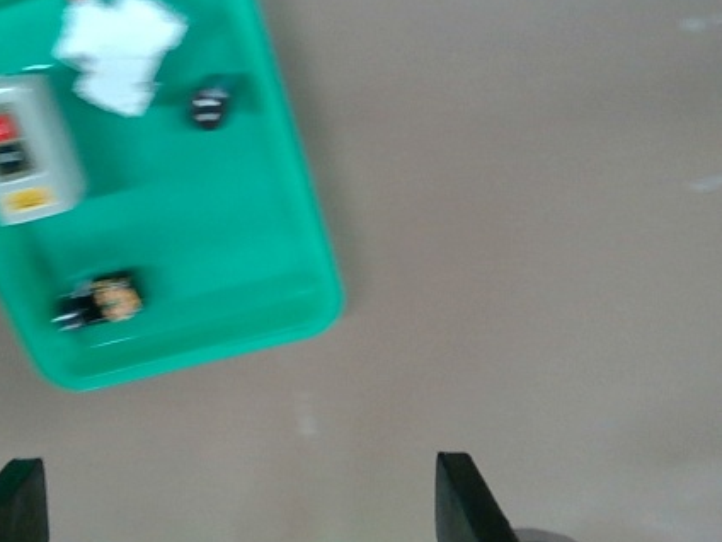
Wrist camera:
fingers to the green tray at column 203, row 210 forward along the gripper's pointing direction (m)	0.368
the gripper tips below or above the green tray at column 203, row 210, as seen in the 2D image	below
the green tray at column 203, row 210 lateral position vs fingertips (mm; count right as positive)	-56
